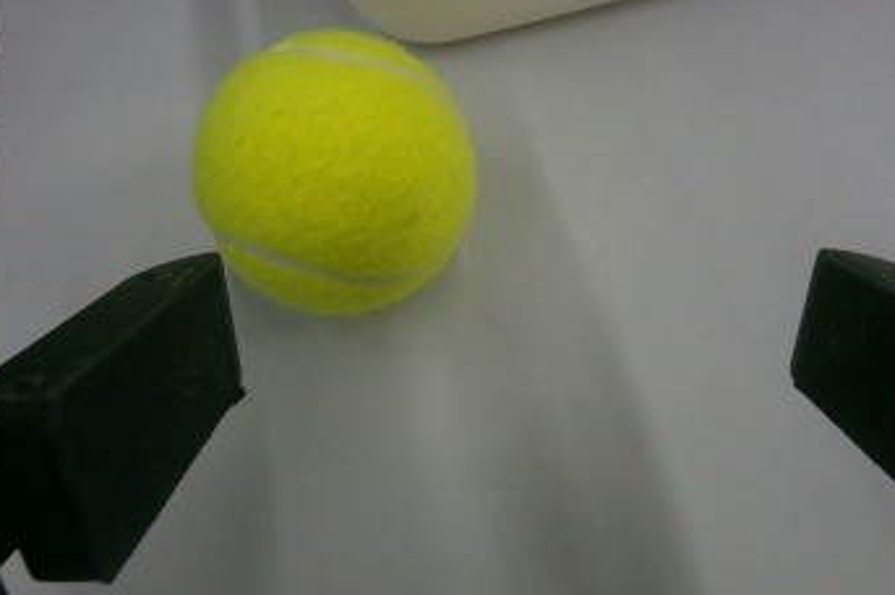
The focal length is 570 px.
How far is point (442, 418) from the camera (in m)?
0.153
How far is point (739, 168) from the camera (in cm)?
17.9
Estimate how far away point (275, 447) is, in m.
0.151
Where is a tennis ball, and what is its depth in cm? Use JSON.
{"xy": [335, 155], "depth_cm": 11.2}
